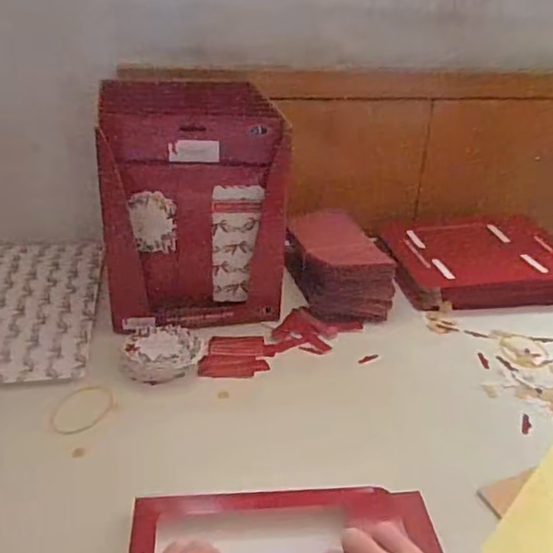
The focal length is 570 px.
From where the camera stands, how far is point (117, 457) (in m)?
0.519

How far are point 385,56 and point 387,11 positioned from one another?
0.062 m

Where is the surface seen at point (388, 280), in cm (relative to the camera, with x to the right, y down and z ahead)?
(14.2, 0.5, 72.5)

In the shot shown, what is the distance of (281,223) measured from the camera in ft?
2.145

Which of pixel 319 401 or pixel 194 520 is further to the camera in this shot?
pixel 319 401

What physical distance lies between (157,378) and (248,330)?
0.464 ft

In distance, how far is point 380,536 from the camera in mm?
371

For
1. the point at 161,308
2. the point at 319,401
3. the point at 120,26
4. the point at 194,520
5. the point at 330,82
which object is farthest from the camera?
the point at 330,82

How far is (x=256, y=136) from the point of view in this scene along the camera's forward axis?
2.074 ft

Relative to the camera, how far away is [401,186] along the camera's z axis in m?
0.930

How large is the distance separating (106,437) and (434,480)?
31.3cm

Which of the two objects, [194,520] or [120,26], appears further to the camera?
[120,26]

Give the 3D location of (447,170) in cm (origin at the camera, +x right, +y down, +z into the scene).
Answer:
(28.8, -17.8, 95.8)

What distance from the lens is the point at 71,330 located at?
661 millimetres

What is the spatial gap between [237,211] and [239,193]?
0.068 feet

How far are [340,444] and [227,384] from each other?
0.431 feet

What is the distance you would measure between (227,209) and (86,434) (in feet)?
0.918

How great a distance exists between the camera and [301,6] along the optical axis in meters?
0.795

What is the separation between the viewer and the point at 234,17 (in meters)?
0.786

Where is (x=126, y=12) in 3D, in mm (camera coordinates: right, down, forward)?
(-201, -354, 764)

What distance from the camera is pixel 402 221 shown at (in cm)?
94.6

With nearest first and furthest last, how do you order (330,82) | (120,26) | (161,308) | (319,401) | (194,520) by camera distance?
(194,520), (319,401), (161,308), (120,26), (330,82)

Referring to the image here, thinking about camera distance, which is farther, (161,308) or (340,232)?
(340,232)
